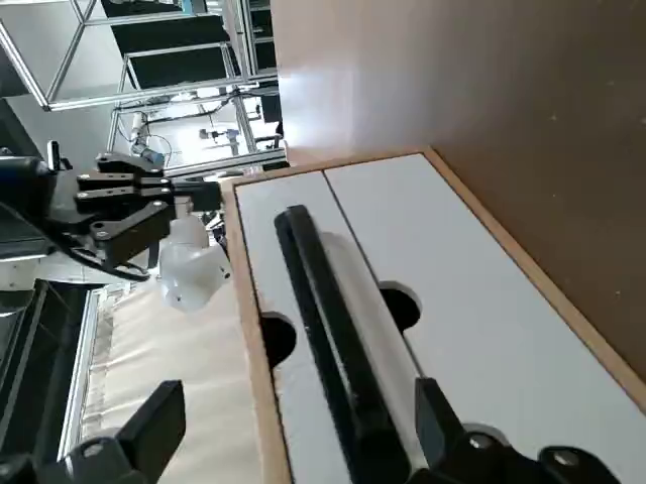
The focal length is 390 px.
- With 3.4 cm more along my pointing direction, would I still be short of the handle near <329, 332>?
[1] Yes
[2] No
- [1] Yes
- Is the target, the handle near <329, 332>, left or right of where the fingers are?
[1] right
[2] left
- [1] right
